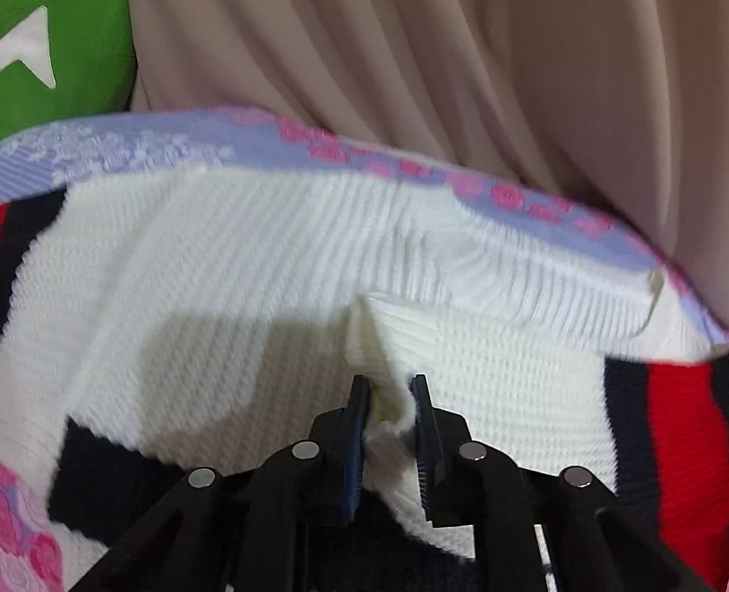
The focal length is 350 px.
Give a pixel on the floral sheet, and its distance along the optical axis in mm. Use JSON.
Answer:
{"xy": [110, 153], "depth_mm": 161}

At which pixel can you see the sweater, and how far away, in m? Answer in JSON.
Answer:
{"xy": [256, 267], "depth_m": 0.150}

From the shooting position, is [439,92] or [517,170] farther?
[517,170]

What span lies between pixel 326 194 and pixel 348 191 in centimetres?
1.2

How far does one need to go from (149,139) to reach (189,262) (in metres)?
0.109

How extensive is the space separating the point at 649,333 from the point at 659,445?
8.0 cm

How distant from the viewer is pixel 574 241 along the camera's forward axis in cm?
21.9

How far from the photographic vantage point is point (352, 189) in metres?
0.182

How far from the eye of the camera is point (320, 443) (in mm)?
83

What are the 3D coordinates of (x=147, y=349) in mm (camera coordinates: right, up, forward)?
(-90, -21, 123)

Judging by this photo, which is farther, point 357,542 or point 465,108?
point 465,108

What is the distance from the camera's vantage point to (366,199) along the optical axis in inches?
7.08

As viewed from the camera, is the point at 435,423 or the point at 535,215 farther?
the point at 535,215

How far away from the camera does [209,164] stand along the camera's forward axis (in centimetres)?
17.5

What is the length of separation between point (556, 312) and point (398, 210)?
0.335 feet

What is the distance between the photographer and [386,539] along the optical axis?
0.106 metres

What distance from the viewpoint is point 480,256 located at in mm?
177

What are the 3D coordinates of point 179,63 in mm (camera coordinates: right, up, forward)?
(-173, 210, 230)

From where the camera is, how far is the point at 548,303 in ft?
0.556
